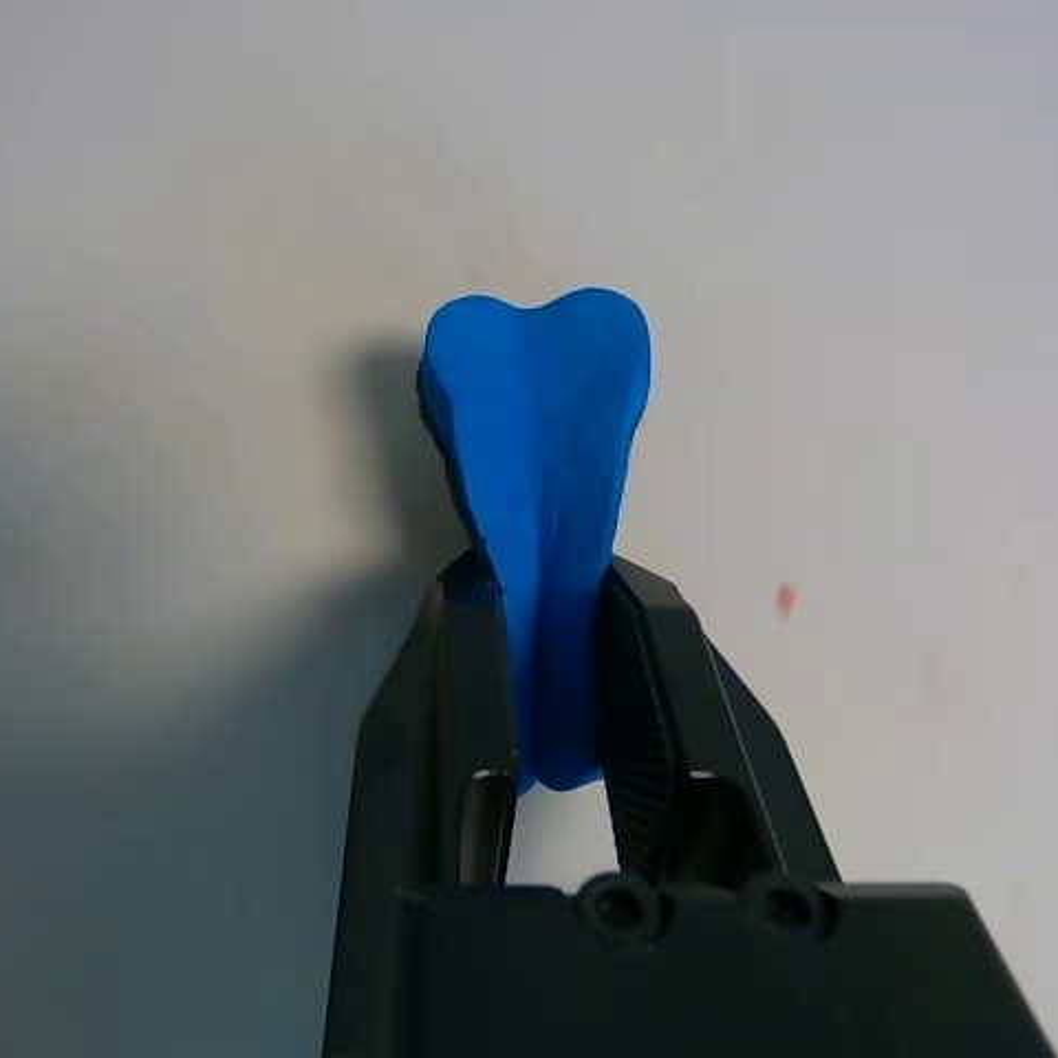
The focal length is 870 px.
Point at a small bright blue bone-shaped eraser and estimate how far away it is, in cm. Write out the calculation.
Position in the image: (534, 395)
Opposite edges: (535, 309), (535, 779)
Apparent size = 779 - 309 = 470 px
Physical size ~ 7.2 cm
Depth = focal length * physical size / apparent size = 870 * 7.2 / 470 = 13.3 cm
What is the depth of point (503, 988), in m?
0.061
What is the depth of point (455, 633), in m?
0.106
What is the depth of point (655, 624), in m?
0.112
